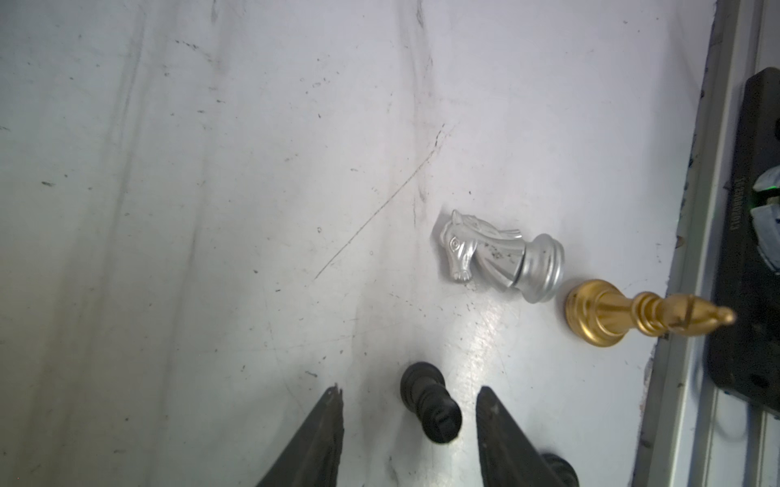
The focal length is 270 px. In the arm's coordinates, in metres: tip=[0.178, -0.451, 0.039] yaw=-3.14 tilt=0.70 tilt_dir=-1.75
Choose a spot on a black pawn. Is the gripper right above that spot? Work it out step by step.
Black pawn: pixel (430, 403)
Spot straight below the gripper: (393, 382)
Offset right in the image ≈ 0.009 m
Offset up in the image ≈ 0.000 m
Image right, in the arm's axes = (cos(yaw), sin(yaw)) = (cos(-3.14), sin(-3.14)) = (-1.000, -0.002)
Image up, in the arm's axes = (-sin(yaw), cos(yaw)) = (0.002, -1.000)
Move = offset right · image right + offset up · image up = 0.009 · (-1.000, -0.002) + 0.000 · (0.002, -1.000) = (-0.009, 0.000) m
Goal = tip + move = (0.178, -0.451) + (-0.009, 0.000) = (0.169, -0.451) m
Length of the move = √((-0.009)² + 0.000²) = 0.009 m
Lined up (within 0.02 m)? 0.009 < 0.02, so yes
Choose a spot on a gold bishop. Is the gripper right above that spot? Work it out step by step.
Gold bishop: pixel (633, 317)
Spot straight below the gripper: (393, 382)
Offset right in the image ≈ 0.089 m
Offset up in the image ≈ 0.025 m
Image right, in the arm's axes = (cos(yaw), sin(yaw)) = (cos(-3.14), sin(-3.14)) = (-1.000, -0.002)
Image up, in the arm's axes = (-sin(yaw), cos(yaw)) = (0.002, -1.000)
Move = offset right · image right + offset up · image up = 0.089 · (-1.000, -0.002) + 0.025 · (0.002, -1.000) = (-0.089, -0.025) m
Goal = tip + move = (0.178, -0.451) + (-0.089, -0.025) = (0.089, -0.476) m
Length of the move = √((-0.089)² + (-0.025)²) = 0.092 m
Lined up (within 0.02 m)? 0.092 ≥ 0.02, so no
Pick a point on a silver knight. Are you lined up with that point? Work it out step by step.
Silver knight: pixel (503, 264)
Spot straight below the gripper: (393, 382)
Offset right in the image ≈ 0.043 m
Offset up in the image ≈ 0.045 m
Image right, in the arm's axes = (cos(yaw), sin(yaw)) = (cos(-3.14), sin(-3.14)) = (-1.000, -0.002)
Image up, in the arm's axes = (-sin(yaw), cos(yaw)) = (0.002, -1.000)
Move = offset right · image right + offset up · image up = 0.043 · (-1.000, -0.002) + 0.045 · (0.002, -1.000) = (-0.043, -0.045) m
Goal = tip + move = (0.178, -0.451) + (-0.043, -0.045) = (0.135, -0.496) m
Length of the move = √((-0.043)² + (-0.045)²) = 0.062 m
Lined up (within 0.02 m)? 0.062 ≥ 0.02, so no
